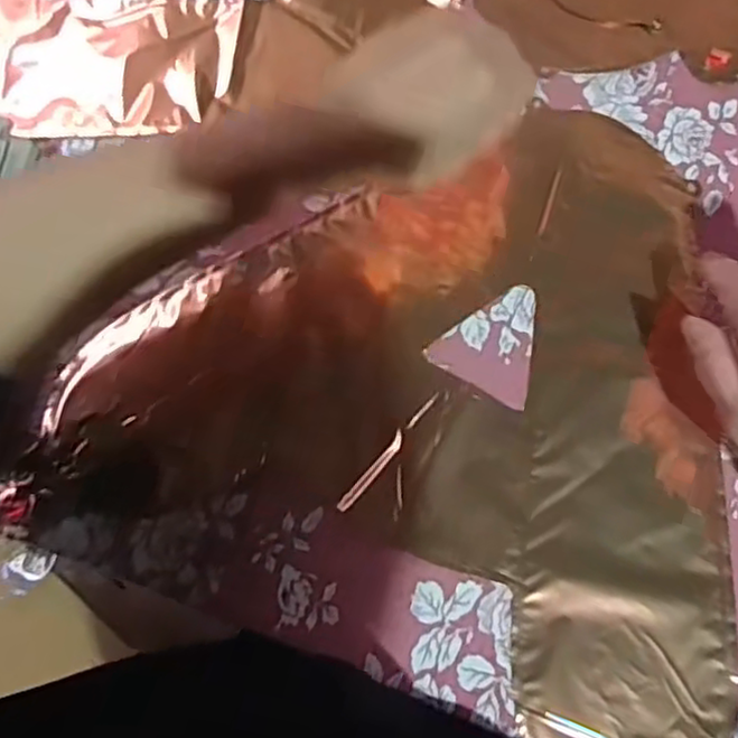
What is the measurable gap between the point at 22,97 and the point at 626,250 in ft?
1.27

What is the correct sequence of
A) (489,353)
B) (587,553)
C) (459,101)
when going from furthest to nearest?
(489,353)
(587,553)
(459,101)

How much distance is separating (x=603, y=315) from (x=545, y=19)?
21.2cm

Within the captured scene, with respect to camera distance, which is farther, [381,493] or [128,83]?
[128,83]

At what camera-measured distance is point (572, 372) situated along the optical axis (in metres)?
0.43

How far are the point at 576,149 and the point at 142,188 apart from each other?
266mm

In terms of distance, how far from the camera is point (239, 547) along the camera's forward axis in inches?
16.19

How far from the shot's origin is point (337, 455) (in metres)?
0.42

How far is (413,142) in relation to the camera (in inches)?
13.96

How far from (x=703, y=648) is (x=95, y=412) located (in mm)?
351

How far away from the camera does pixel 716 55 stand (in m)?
0.47

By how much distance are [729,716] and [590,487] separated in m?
0.13

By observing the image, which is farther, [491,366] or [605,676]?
[491,366]

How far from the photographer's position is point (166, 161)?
343 millimetres

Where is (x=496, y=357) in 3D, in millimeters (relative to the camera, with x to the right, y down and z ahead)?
(76, -7, 431)

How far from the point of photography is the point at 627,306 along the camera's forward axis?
44.0 centimetres

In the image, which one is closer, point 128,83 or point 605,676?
point 605,676

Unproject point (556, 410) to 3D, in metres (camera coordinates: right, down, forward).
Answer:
(0.108, 0.024, 0.420)

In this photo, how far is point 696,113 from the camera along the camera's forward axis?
0.47m

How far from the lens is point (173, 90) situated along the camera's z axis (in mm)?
496

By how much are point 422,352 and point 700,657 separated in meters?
0.22

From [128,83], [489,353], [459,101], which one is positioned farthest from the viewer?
[128,83]

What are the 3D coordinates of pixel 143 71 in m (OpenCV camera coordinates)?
(-0.144, -0.194, 0.502)
